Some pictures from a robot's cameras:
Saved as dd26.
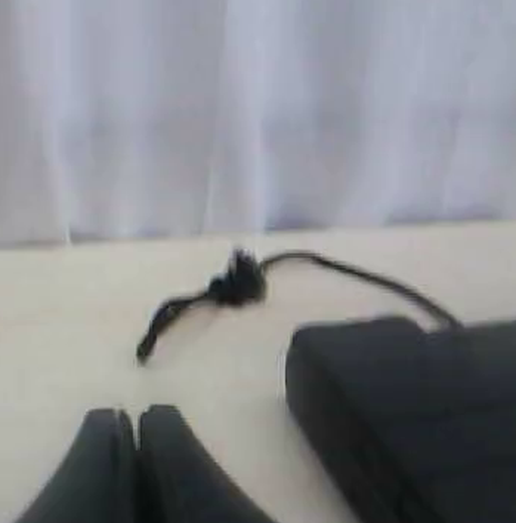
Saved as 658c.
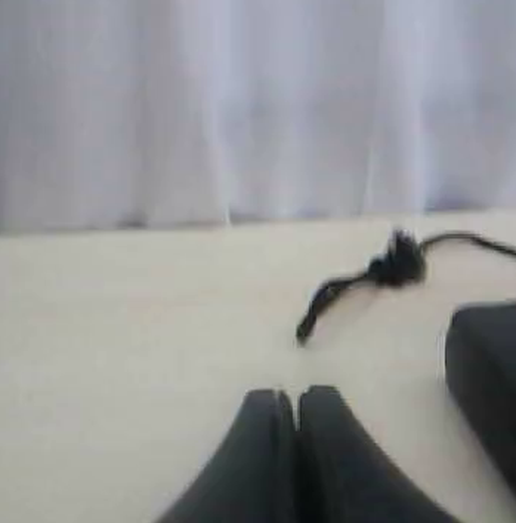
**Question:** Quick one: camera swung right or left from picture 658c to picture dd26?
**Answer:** Right

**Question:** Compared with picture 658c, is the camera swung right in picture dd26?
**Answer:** Yes

